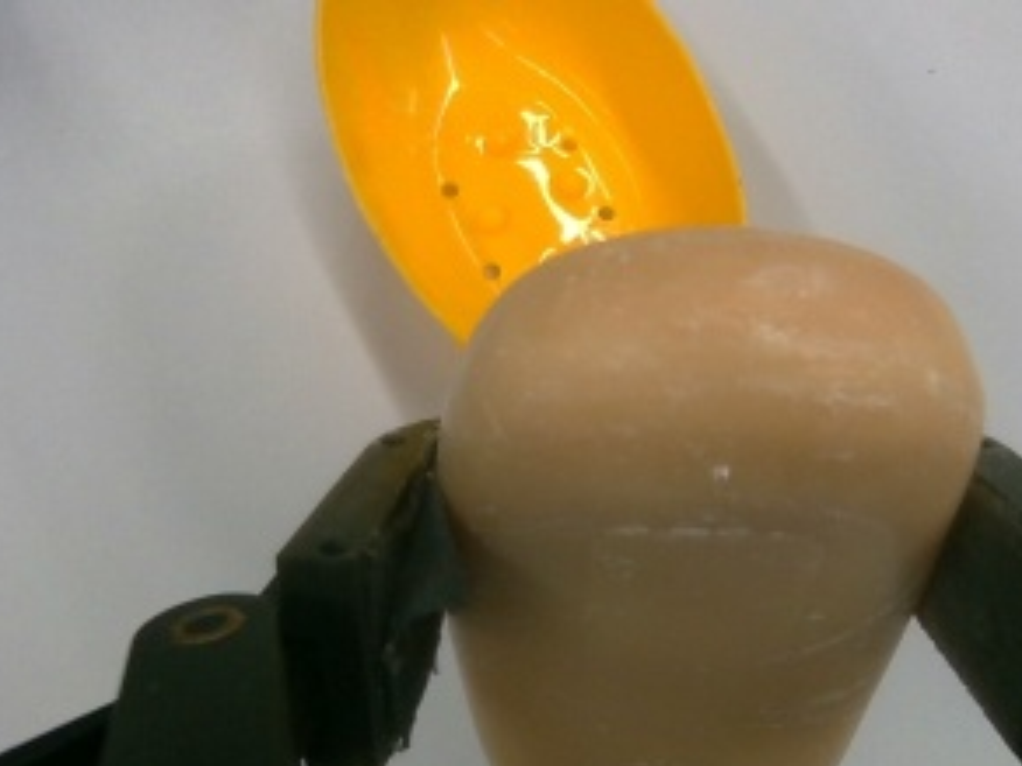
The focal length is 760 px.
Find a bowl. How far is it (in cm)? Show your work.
Pixel: (519, 148)
Endpoints: (351, 188), (682, 46)
Apparent size = √((682 - 351)² + (188 - 46)²) = 360 px
Actual size ≈ 8.3 cm
Depth = focal length × actual size / apparent size = 760 × 8.3 / 360 = 17.5 cm
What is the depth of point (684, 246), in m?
0.079
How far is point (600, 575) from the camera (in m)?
0.078
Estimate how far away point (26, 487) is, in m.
0.192
